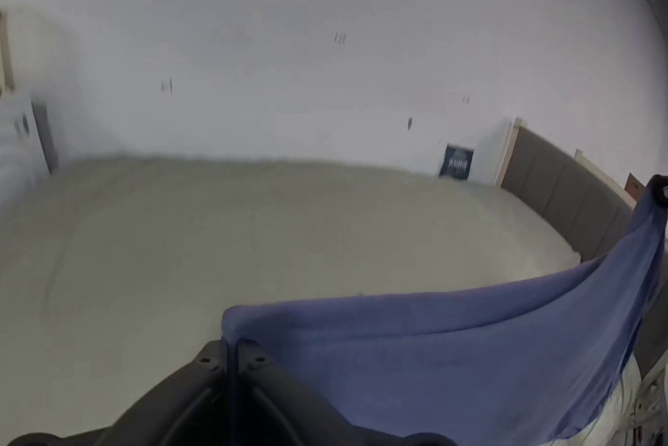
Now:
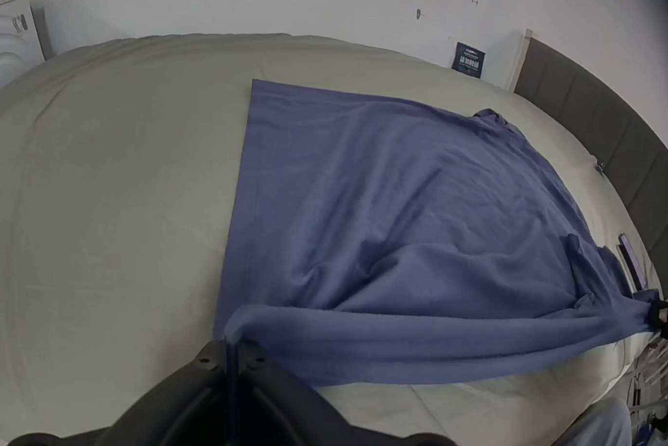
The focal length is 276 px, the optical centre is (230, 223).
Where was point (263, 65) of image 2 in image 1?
[256, 238]
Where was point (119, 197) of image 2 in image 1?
hidden
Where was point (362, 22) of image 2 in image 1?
[354, 139]
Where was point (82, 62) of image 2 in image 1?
[86, 197]
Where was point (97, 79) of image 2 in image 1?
[103, 240]
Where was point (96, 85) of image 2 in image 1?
[104, 254]
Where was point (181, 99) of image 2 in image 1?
[183, 303]
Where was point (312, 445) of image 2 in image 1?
on the gripper
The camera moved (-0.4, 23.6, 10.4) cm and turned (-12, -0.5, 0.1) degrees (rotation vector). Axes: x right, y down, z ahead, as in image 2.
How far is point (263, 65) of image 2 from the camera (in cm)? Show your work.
In image 1: (256, 238)
Lens distortion: too large to triangulate
Depth ≈ 52.1 cm
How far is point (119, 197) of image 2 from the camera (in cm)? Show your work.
In image 1: hidden, so can't triangulate
Depth ≈ 25.9 cm
